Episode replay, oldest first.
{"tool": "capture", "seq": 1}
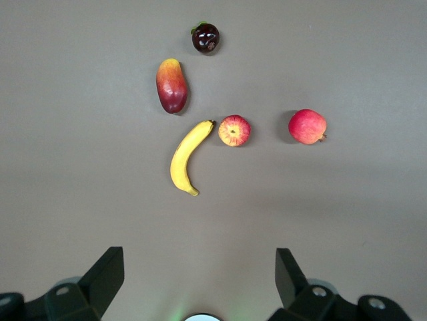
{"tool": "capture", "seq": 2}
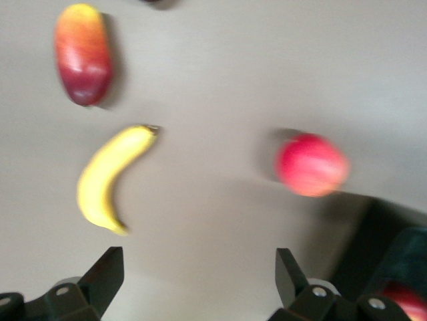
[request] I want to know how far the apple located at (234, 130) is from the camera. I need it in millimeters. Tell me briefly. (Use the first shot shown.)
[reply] Roughly 568 mm.
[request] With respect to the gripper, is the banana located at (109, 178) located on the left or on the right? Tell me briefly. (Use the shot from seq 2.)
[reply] Confirmed: left.
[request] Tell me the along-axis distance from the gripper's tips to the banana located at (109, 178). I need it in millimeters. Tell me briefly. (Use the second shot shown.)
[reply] 216 mm.
